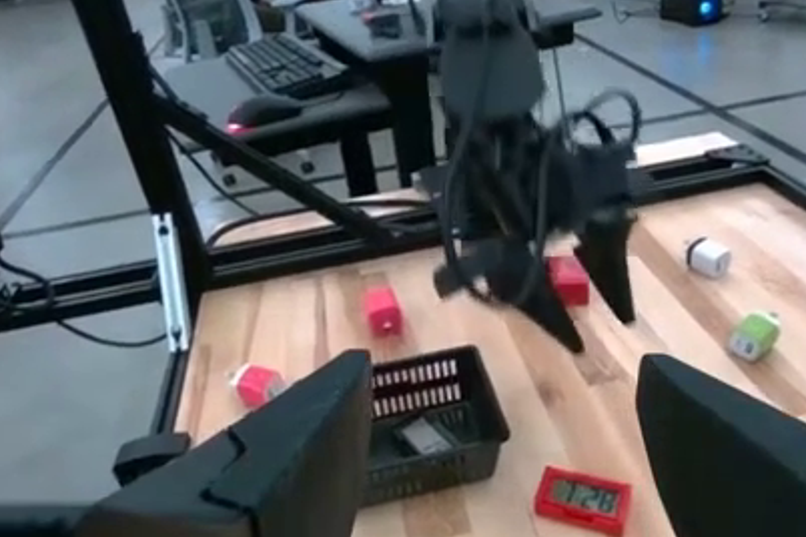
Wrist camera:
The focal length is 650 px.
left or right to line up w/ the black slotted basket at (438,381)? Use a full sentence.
The side of the gripper that the black slotted basket at (438,381) is on is the left.
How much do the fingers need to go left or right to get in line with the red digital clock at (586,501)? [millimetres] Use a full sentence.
In the left-right direction, the red digital clock at (586,501) is displaced from the claw by 89 millimetres right.
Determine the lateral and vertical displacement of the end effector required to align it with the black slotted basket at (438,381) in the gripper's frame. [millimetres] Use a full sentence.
The alignment correction needed for the black slotted basket at (438,381) in the tool frame is 17 millimetres left and 227 millimetres down.
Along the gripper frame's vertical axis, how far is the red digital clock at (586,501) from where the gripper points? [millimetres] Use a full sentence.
The up/down move of the end effector in its own frame that lines it up with the red digital clock at (586,501) is 259 millimetres down.
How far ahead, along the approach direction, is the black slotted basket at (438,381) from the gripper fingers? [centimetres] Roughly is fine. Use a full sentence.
Moving straight along its axis, the tool tip reaches the level of the black slotted basket at (438,381) after 39 centimetres.
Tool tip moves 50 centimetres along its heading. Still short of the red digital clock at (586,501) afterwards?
No.
